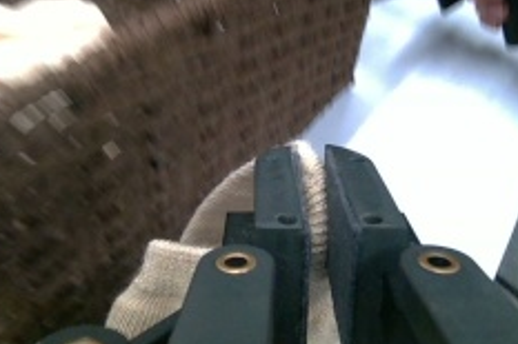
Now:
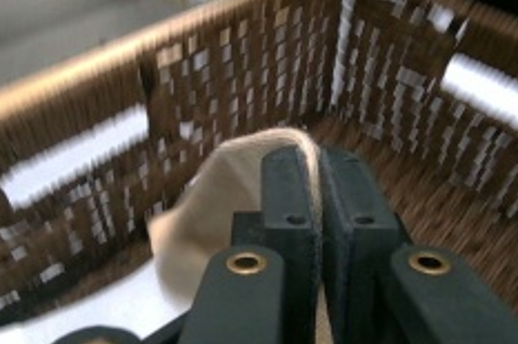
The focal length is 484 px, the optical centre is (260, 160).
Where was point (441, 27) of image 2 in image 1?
out of view
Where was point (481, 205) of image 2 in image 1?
hidden
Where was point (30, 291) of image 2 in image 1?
out of view
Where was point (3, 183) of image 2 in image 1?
out of view
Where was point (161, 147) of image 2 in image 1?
out of view
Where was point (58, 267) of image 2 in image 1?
out of view
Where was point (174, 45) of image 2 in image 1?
out of view
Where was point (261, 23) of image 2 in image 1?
out of view
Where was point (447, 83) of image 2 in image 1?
out of view
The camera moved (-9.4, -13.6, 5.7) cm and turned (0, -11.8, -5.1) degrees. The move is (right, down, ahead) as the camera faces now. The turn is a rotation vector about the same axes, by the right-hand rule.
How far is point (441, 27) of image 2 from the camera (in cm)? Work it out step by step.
In image 1: out of view, so can't triangulate
Depth by eye ≈ 26.5 cm
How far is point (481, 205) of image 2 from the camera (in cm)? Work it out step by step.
In image 1: hidden, so can't triangulate
Depth by eye ≈ 30.1 cm
